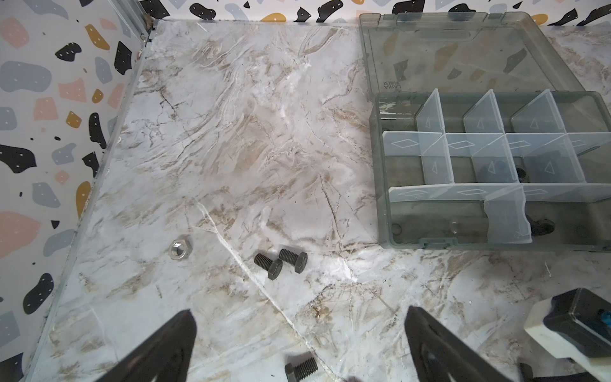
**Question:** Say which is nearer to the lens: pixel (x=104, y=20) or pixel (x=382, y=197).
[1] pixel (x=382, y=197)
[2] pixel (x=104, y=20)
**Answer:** 1

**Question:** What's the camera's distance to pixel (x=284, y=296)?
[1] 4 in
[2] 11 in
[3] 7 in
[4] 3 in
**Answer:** 2

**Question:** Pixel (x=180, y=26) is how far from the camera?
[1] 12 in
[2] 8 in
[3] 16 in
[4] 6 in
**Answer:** 3

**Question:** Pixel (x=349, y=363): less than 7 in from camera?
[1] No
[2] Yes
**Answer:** 1

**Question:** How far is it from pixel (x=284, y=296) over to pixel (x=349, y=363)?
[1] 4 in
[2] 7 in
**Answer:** 1

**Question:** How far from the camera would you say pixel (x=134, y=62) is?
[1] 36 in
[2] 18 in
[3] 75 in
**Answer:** 2

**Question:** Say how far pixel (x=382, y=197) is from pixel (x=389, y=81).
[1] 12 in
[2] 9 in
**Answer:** 2

